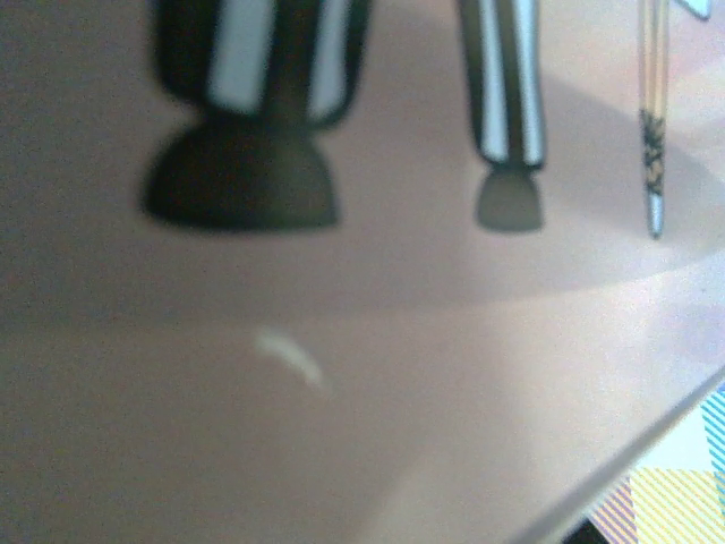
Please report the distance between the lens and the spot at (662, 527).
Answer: 49.0 centimeters from the camera.
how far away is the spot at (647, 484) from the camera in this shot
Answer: Looks like 50.4 centimeters.
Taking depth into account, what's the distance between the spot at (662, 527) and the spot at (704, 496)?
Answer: They're about 5.8 centimeters apart.
